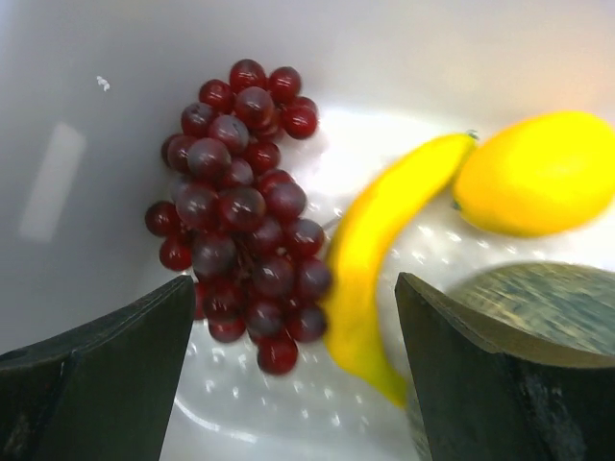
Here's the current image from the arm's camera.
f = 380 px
If I put my fingers on the left side of the dull-green melon, from the camera's view, are they between the dull-green melon and the banana?
yes
Packing a shelf left to right in the order shown in the photo, does the orange-yellow lemon go in before or after the banana?
after
Left or right: which direction should I push the orange-yellow lemon to widen its gap from the photo's centre line?
right
Seen from the camera, would moving leftward make the gripper's sideways miss of the dull-green melon worse?
yes
